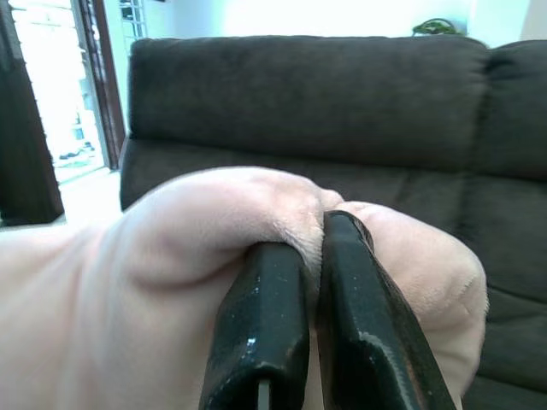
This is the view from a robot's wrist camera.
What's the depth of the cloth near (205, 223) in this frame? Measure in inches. 2.9
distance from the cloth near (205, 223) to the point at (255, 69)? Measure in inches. 23.1
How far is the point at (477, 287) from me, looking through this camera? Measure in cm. 9.5
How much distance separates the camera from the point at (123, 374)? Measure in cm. 8.2
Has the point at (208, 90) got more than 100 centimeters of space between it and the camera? no
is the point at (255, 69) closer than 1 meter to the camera yes
